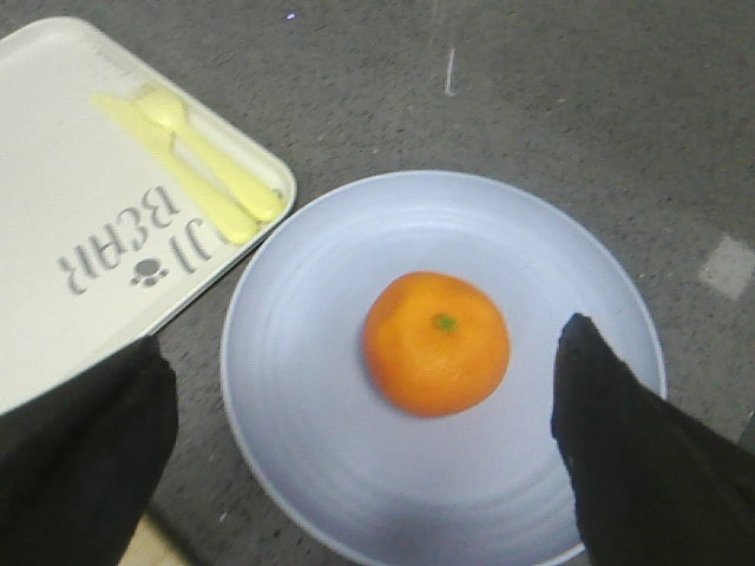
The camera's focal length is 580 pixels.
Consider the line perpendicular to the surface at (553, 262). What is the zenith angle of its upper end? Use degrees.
Roughly 38°.

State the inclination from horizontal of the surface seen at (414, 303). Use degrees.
Roughly 15°.

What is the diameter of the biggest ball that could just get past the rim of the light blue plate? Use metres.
Roughly 0.21 m.

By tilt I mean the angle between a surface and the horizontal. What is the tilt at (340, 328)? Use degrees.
Roughly 8°.

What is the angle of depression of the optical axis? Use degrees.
Roughly 62°.

